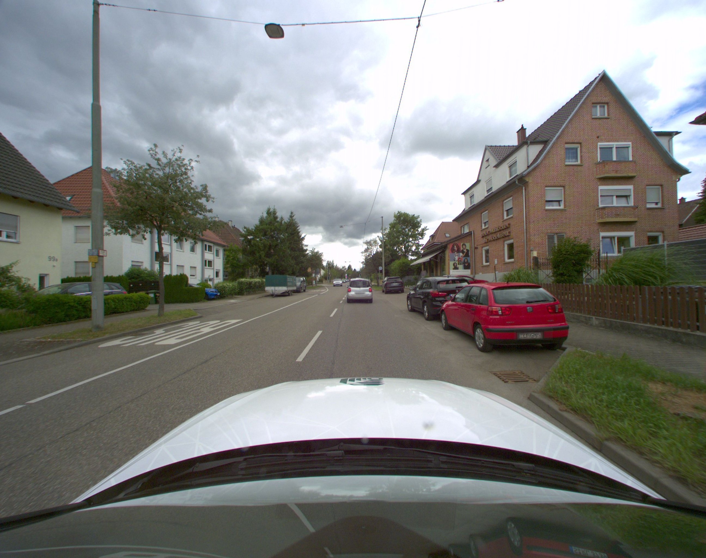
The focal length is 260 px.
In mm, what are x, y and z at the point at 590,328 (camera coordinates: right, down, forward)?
(5982, 1298, 6792)

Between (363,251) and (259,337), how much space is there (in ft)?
116

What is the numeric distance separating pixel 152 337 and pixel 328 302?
10567mm

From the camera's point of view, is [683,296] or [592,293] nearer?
[683,296]

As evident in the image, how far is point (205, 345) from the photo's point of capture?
20.4ft

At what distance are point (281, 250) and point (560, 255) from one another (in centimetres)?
3830

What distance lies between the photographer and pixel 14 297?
914cm

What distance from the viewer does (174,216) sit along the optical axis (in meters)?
10.9

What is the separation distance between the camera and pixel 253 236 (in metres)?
41.7

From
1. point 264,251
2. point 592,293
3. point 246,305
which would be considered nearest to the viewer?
point 592,293

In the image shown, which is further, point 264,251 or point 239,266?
point 239,266

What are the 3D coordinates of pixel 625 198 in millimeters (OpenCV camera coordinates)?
(17643, -5119, 17439)

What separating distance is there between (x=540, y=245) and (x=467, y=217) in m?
10.7

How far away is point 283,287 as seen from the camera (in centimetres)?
2562

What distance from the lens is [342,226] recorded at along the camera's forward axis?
129 feet

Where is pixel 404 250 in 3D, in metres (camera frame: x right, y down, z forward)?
(8.70, -5.00, 49.73)

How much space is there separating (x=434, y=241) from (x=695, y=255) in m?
43.5

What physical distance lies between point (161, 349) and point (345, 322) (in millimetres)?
5094

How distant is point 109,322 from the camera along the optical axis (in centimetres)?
934

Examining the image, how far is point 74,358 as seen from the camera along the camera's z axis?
5.42 metres

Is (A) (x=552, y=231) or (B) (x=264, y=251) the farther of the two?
(B) (x=264, y=251)

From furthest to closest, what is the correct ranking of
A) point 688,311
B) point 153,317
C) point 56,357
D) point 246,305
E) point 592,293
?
point 246,305
point 153,317
point 592,293
point 56,357
point 688,311

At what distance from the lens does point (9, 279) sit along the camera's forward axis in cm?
980
